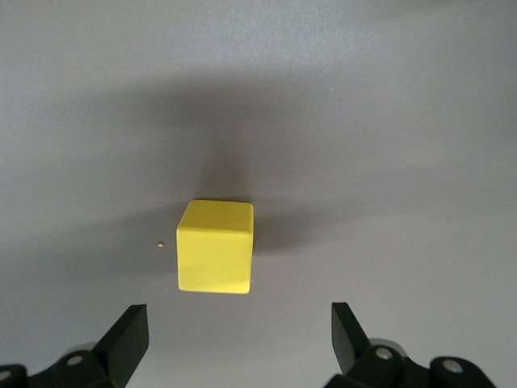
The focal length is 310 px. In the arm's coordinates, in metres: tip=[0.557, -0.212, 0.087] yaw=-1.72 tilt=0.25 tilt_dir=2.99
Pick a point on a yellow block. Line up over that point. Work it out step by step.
Yellow block: at (214, 234)
Where the gripper would land: (243, 258)
Gap right in the image: about -0.018 m
Gap up in the image: about 0.020 m
Image right, in the arm's axes = (cos(yaw), sin(yaw)) = (cos(-1.72), sin(-1.72)) = (-0.149, -0.989)
Image up, in the arm's axes = (-sin(yaw), cos(yaw)) = (0.989, -0.149)
Move = gap right * image right + gap up * image up = -0.018 * (-0.149, -0.989) + 0.020 * (0.989, -0.149) = (0.022, 0.015) m
New position = tip + move = (0.557, -0.212) + (0.022, 0.015) = (0.579, -0.197) m
Length of the move = sqrt(0.022^2 + 0.015^2) = 0.027 m
Lined up before the move (within 0.02 m)? 0.027 >= 0.02, so no
